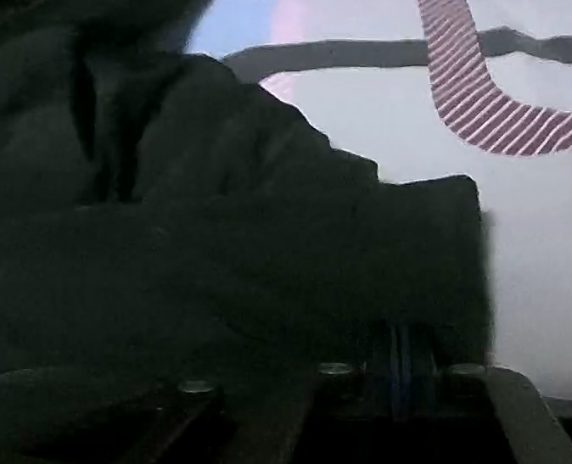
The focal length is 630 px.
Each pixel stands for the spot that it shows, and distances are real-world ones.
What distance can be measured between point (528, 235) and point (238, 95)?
0.11m

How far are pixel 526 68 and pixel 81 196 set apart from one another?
0.19m

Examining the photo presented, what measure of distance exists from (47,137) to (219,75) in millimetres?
68

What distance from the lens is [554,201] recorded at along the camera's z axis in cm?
20.3

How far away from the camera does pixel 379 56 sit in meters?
0.28

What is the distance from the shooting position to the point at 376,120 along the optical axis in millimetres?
249

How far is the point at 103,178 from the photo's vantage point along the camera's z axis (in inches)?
7.84

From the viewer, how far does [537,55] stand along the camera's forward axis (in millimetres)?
260

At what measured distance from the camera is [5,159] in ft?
0.69

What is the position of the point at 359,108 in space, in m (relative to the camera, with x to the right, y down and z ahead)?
(0.030, -0.051, 0.256)

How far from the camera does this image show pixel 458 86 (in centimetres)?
25.4

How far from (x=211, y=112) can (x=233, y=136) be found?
0.02 m

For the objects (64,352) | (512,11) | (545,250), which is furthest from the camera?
(512,11)

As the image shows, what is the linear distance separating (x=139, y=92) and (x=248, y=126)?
4.5cm

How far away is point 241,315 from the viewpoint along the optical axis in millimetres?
139

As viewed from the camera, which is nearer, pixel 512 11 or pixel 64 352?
pixel 64 352

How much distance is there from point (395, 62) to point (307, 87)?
1.66 inches

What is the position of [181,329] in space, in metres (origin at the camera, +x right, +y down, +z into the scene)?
(-0.024, 0.022, 0.139)

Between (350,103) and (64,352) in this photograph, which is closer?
(64,352)

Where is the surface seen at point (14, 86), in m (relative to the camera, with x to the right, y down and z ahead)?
(-0.108, -0.054, 0.228)

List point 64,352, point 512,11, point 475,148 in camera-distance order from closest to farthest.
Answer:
point 64,352, point 475,148, point 512,11

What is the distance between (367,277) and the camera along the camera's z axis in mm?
142
